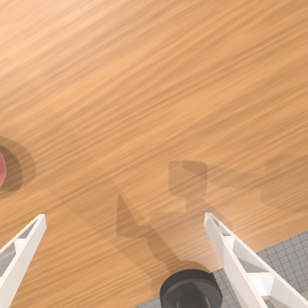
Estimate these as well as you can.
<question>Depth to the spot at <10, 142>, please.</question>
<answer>Somewhere near 26.7 centimeters.</answer>
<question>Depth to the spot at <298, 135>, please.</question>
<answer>Somewhere near 30.7 centimeters.</answer>
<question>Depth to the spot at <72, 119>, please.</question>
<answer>Somewhere near 26.7 centimeters.</answer>
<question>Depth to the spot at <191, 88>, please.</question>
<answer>Somewhere near 27.3 centimeters.</answer>
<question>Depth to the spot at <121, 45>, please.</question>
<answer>Somewhere near 24.9 centimeters.</answer>
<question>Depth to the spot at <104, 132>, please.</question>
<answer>Somewhere near 27.6 centimeters.</answer>
